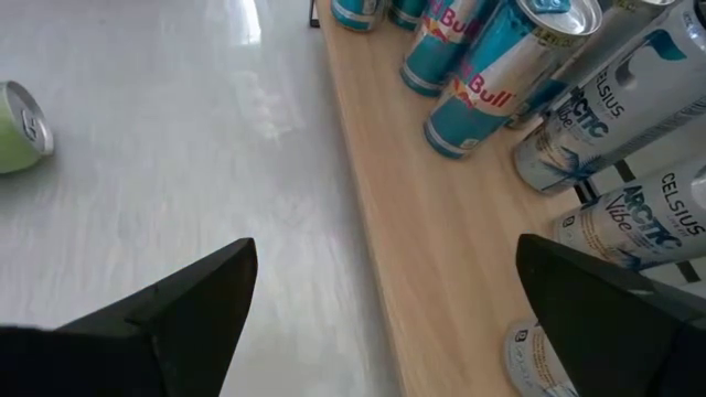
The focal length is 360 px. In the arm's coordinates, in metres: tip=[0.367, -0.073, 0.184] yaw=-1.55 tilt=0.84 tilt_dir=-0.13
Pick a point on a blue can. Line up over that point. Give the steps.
Blue can: pixel (405, 18)
Going straight down, the gripper lands at: (324, 328)
Gap right in the image: about 0.059 m
Gap up in the image: about 0.276 m
Image right, in the arm's axes = (cos(yaw), sin(yaw)) = (cos(-1.55), sin(-1.55)) = (0.021, -1.000)
Image up, in the arm's axes = (-sin(yaw), cos(yaw)) = (1.000, 0.021)
Move = gap right * image right + gap up * image up = 0.059 * (0.021, -1.000) + 0.276 * (1.000, 0.021) = (0.277, -0.053) m
Target = tip + move = (0.367, -0.073) + (0.277, -0.053) = (0.644, -0.126) m
Distance to move = sqrt(0.277^2 + (-0.053)^2) = 0.282 m
Lined up already (within 0.02 m)? 0.282 >= 0.02, so no
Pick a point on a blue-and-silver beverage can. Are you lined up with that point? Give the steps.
Blue-and-silver beverage can: pixel (354, 21)
Going straight down, the gripper lands at: (324, 328)
Gap right in the image: about 0.009 m
Gap up in the image: about 0.262 m
Image right, in the arm's axes = (cos(yaw), sin(yaw)) = (cos(-1.55), sin(-1.55)) = (0.021, -1.000)
Image up, in the arm's axes = (-sin(yaw), cos(yaw)) = (1.000, 0.021)
Move = gap right * image right + gap up * image up = 0.009 * (0.021, -1.000) + 0.262 * (1.000, 0.021) = (0.262, -0.003) m
Target = tip + move = (0.367, -0.073) + (0.262, -0.003) = (0.629, -0.076) m
Distance to move = sqrt(0.262^2 + (-0.003)^2) = 0.262 m
Lined up (within 0.02 m)? 0.262 >= 0.02, so no
